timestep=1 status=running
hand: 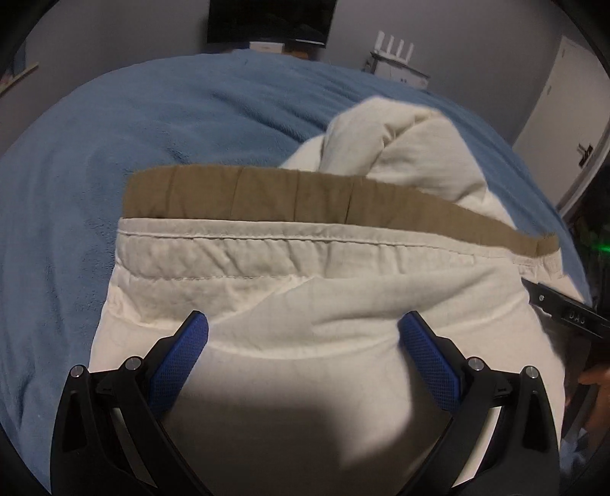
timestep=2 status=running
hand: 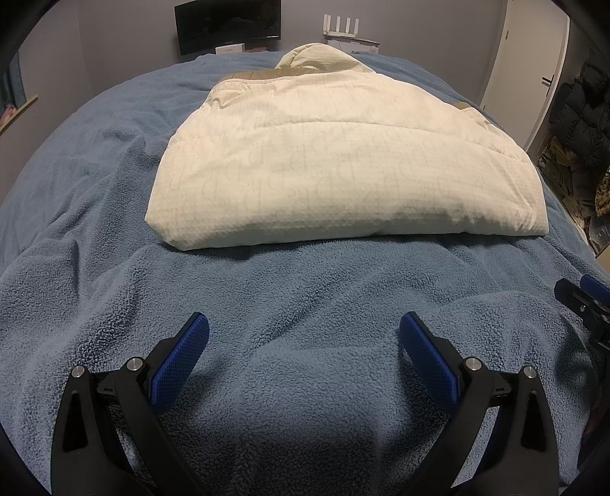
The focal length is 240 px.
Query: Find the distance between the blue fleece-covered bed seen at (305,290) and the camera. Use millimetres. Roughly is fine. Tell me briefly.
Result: That's 151 millimeters.
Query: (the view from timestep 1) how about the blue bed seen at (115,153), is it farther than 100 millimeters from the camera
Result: yep
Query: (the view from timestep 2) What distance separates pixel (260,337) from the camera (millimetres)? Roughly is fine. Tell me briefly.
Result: It's roughly 130 millimeters from the lens.
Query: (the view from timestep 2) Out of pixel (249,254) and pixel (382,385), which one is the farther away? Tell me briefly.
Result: Pixel (249,254) is farther.
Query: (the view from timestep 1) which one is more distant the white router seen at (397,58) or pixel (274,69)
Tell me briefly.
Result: The white router seen at (397,58) is the farther one.
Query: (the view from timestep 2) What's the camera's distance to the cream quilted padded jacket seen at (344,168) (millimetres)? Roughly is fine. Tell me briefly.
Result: Looks like 172 millimeters.
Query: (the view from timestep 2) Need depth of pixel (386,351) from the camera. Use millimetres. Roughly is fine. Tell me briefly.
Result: That's 119 millimeters.
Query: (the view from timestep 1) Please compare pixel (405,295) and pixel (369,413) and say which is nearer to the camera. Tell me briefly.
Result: Pixel (369,413) is the nearer one.
